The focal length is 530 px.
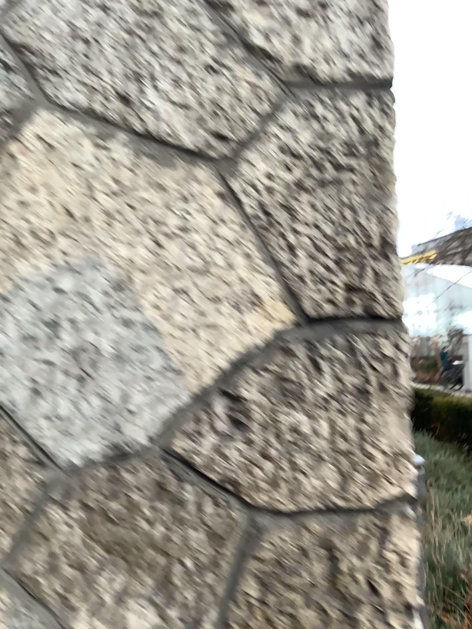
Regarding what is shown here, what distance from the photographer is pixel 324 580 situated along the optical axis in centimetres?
86

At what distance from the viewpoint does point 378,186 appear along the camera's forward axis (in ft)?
3.10

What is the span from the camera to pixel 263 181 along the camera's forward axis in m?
0.92

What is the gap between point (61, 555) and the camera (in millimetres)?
853

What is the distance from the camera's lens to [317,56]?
0.96 m

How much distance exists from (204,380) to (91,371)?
19 cm

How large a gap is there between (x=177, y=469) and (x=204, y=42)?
75 cm

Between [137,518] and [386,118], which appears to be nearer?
[137,518]

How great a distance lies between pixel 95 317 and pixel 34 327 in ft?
0.35

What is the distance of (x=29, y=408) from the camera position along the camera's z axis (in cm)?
88

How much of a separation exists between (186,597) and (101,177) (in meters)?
0.72

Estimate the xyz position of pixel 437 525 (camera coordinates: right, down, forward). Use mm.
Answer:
(1054, 1135, 2734)

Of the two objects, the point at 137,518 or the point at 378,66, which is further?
the point at 378,66

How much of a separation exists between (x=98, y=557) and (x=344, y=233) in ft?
2.24

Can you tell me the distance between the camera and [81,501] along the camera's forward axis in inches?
34.0

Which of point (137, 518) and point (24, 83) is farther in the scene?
point (24, 83)

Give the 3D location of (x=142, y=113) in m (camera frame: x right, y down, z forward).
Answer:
(-0.16, -0.35, 0.93)

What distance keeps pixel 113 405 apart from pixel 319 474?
36 cm

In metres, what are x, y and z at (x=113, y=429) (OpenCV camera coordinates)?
(-0.20, 0.20, 0.88)

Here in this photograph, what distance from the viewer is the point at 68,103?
3.06 feet

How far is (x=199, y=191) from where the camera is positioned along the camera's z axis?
92 cm
